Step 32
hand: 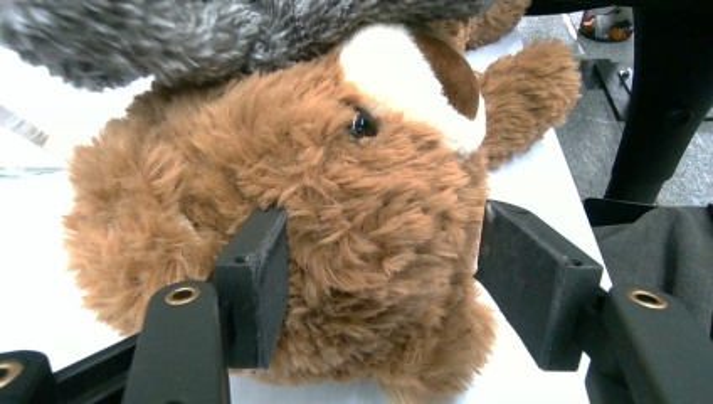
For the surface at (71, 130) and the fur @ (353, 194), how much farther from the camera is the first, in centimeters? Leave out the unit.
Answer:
17.4
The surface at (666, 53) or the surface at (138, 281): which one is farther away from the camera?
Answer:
surface at (666, 53)
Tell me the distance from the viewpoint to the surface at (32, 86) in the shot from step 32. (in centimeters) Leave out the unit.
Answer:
31.4
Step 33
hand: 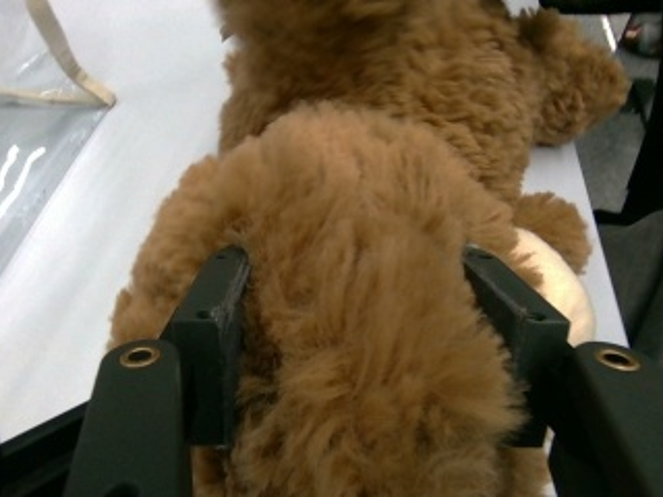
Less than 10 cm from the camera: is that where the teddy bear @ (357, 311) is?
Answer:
yes
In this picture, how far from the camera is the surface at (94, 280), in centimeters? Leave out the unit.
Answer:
22.4
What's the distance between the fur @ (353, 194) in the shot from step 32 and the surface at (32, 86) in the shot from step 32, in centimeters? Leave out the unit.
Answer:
36.6
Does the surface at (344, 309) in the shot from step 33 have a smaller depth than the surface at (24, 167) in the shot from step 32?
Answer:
yes
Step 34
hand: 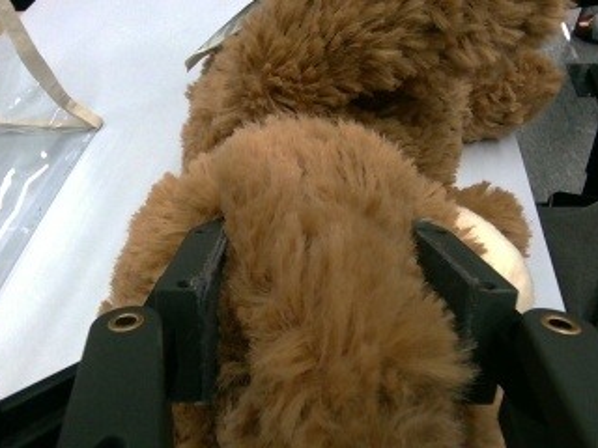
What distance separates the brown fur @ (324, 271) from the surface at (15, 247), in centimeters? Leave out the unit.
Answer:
25.2
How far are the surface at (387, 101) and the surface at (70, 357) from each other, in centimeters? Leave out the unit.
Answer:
20.1
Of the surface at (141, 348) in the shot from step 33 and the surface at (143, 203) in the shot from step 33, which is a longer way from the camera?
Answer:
surface at (143, 203) in the shot from step 33
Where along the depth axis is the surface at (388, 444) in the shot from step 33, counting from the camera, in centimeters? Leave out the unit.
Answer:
7.3
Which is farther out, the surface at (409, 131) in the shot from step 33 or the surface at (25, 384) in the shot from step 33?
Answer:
surface at (25, 384) in the shot from step 33
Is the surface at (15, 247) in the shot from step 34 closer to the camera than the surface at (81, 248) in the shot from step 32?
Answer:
no
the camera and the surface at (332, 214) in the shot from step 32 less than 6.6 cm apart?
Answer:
no
